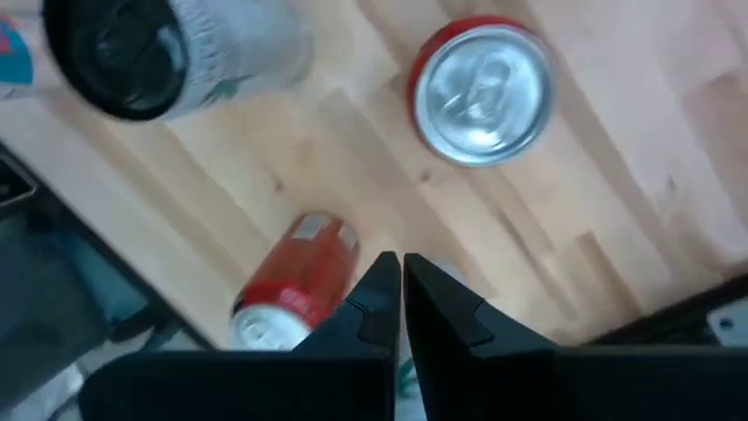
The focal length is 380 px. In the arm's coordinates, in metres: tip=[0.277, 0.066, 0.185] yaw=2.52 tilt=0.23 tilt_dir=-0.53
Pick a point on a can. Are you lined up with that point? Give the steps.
Can: pixel (482, 83)
Spot straight below the gripper: (446, 138)
Gap right in the image ≈ 0.018 m
Gap up in the image ≈ 0.047 m
Image right, in the arm's axes = (cos(yaw), sin(yaw)) = (cos(2.52), sin(2.52)) = (-0.813, 0.582)
Image up, in the arm's axes = (-sin(yaw), cos(yaw)) = (-0.582, -0.813)
Move = gap right × image right + gap up × image up = 0.018 × (-0.813, 0.582) + 0.047 × (-0.582, -0.813) = (-0.042, -0.028) m
Goal = tip + move = (0.277, 0.066) + (-0.042, -0.028) = (0.235, 0.038) m
Distance to move = √((-0.042)² + (-0.028)²) = 0.050 m
Lined up (within 0.02 m)? 0.050 ≥ 0.02, so no
